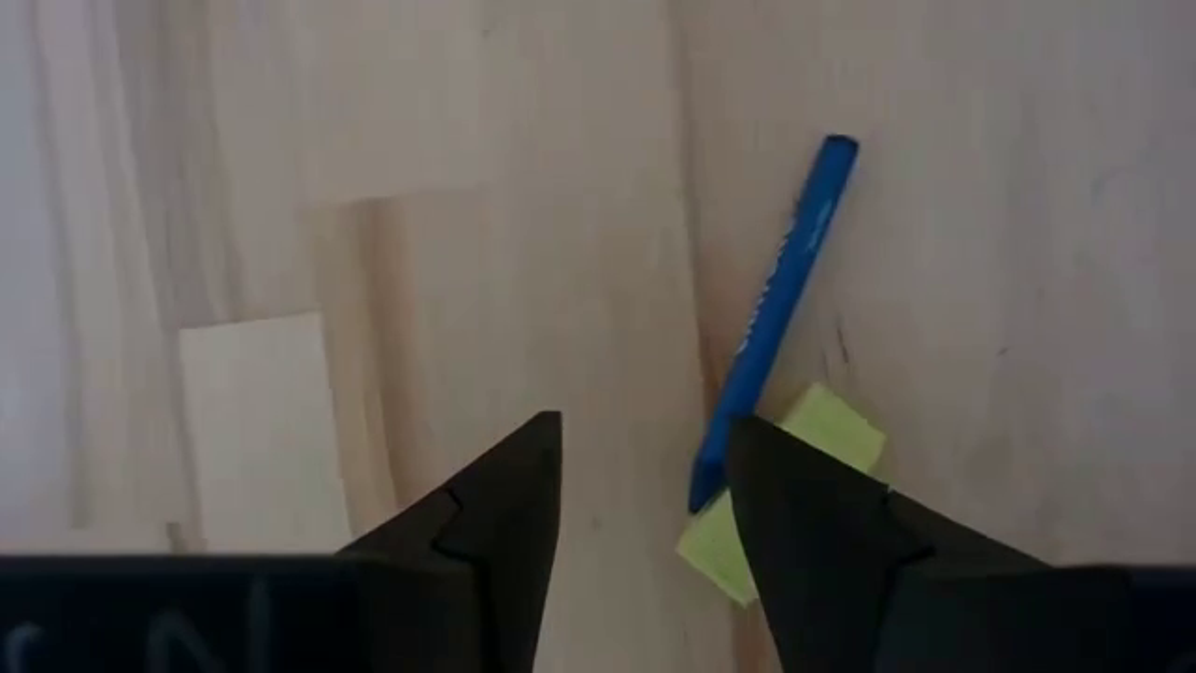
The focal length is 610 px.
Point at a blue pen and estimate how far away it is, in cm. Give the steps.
Pixel: (841, 148)
Edges: (692, 513), (844, 137)
Span in pixels = sqrt((844 - 692)^2 + (513 - 137)^2) = 406 px
True span ≈ 9.1 cm
Distance from the camera = focal length * true span / span in pixels = 610 * 9.1 / 406 = 13.7 cm
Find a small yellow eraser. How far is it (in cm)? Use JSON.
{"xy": [819, 421], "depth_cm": 13.6}
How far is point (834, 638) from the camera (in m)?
0.071
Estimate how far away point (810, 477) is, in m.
0.078
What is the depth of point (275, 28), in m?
0.149
